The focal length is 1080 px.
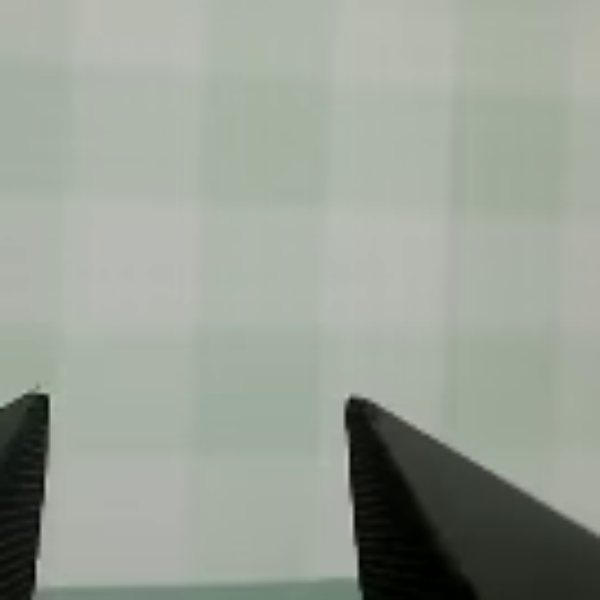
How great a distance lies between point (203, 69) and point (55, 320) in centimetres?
8.5

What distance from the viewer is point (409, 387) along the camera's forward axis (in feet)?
1.10

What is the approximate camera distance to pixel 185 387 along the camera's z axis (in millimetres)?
315

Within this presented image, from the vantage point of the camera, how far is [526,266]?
1.131 feet

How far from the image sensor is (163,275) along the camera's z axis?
0.31m

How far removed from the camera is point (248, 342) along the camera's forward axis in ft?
1.05

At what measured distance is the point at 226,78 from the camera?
0.32m

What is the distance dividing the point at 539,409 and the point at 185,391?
0.11m

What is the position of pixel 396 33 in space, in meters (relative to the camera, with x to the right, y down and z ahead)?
(0.029, -0.082, 0.331)

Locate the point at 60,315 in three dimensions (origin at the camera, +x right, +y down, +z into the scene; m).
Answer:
(-0.068, 0.005, 0.304)

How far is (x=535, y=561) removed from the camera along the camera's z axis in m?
0.08

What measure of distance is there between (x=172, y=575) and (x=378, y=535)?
22.4cm

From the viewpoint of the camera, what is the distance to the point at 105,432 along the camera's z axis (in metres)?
0.31

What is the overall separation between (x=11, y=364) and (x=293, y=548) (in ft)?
0.33

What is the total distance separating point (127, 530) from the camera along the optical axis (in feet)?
1.02

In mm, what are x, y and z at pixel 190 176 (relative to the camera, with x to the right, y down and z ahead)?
(-32, -36, 313)

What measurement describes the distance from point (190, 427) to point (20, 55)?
118 mm

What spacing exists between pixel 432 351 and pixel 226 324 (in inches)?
2.59
